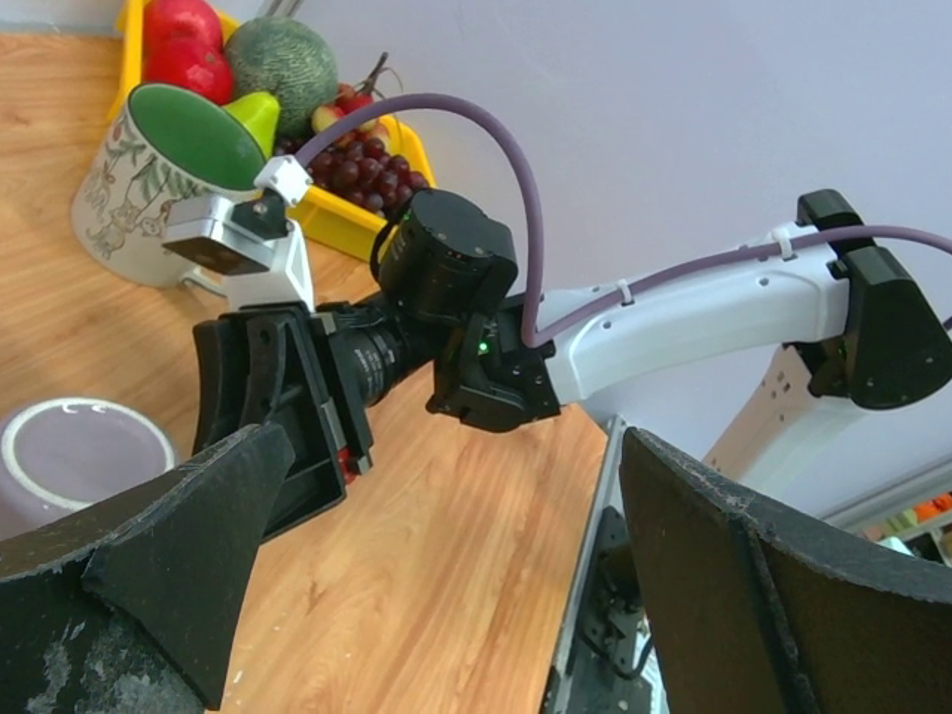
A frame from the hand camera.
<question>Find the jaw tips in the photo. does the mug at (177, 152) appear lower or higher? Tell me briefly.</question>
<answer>The mug at (177, 152) is higher in the photo.</answer>
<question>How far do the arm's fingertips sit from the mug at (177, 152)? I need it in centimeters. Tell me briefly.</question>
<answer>Around 38.2 cm to the mug at (177, 152).</answer>
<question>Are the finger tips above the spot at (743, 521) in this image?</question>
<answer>Yes.</answer>
